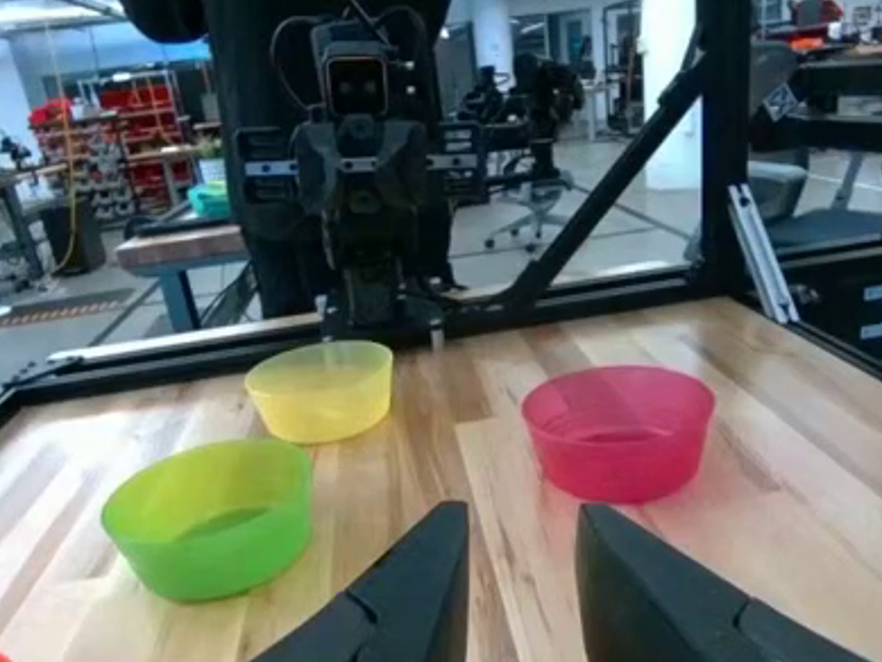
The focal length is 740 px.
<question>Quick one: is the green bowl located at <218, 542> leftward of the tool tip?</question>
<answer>Yep</answer>
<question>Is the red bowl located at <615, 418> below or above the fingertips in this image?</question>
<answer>Above</answer>
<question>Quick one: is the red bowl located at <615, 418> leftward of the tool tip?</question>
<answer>Nope</answer>
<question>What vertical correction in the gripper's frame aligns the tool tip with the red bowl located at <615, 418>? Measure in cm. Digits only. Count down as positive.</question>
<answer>12.5</answer>
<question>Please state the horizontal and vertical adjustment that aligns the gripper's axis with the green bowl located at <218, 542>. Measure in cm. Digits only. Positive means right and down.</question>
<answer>[-13.9, 13.7]</answer>
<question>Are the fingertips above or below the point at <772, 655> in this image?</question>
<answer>Above</answer>
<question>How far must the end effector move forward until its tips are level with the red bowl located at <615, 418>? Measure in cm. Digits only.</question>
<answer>38.9</answer>
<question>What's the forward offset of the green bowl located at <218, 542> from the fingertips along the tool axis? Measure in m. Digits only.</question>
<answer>0.236</answer>
